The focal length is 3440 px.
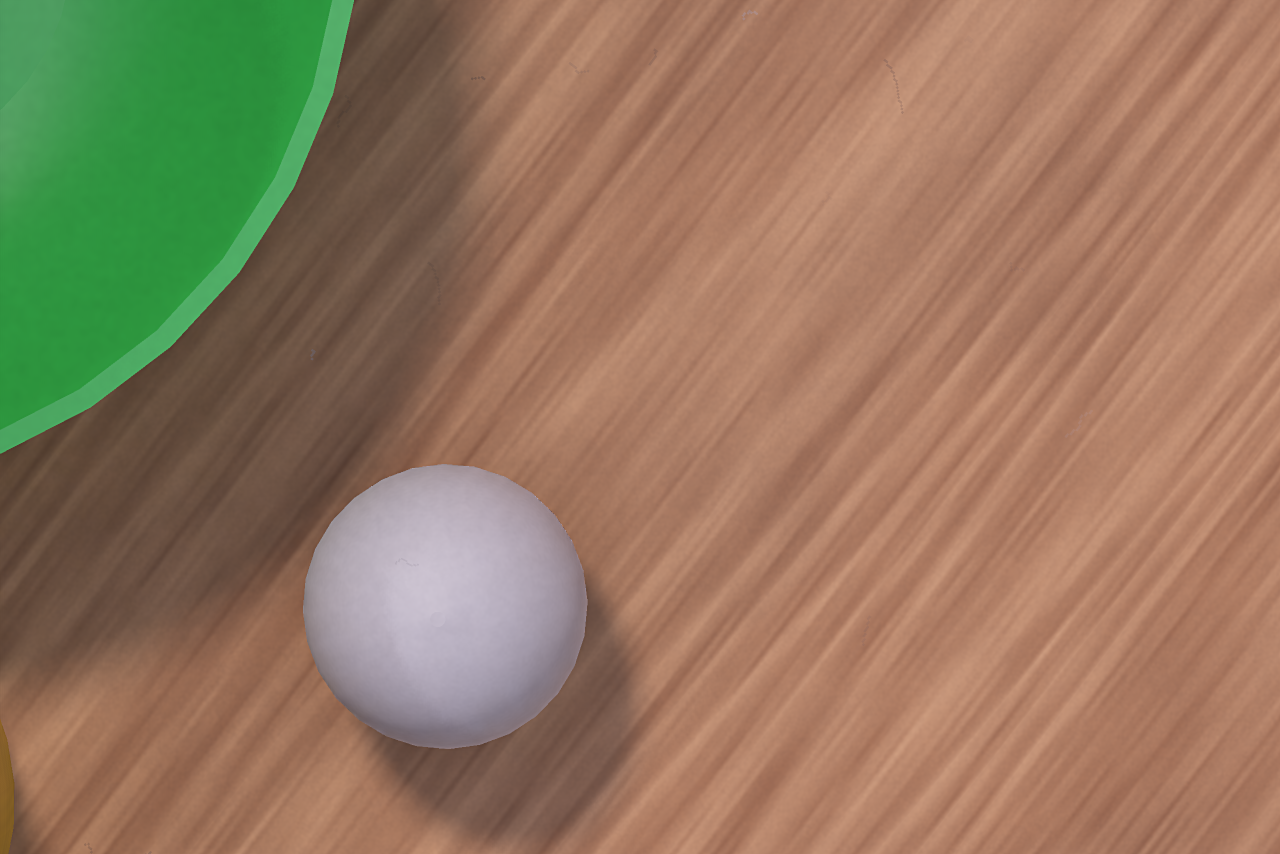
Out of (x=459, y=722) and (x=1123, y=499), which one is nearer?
(x=459, y=722)

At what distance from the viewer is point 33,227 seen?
527mm

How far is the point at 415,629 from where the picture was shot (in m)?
0.498

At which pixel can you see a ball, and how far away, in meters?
(445, 606), 0.497 meters

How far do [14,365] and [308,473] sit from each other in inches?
2.13

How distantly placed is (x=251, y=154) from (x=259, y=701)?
92 millimetres

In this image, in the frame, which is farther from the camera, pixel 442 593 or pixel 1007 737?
pixel 1007 737

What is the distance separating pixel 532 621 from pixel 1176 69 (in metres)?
0.135

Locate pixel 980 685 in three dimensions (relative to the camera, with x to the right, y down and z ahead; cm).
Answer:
(5.4, 4.1, 54.1)

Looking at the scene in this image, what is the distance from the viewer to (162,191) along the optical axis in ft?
1.697

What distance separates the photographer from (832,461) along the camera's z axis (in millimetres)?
540

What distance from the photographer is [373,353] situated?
539 millimetres

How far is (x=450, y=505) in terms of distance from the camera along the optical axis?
504 millimetres

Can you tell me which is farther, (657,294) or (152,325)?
(657,294)

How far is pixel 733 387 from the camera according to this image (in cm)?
53.9

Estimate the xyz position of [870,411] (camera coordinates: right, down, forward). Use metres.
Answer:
(0.036, -0.002, 0.539)

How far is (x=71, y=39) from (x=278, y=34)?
0.043 meters

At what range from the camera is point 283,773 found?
0.541 meters
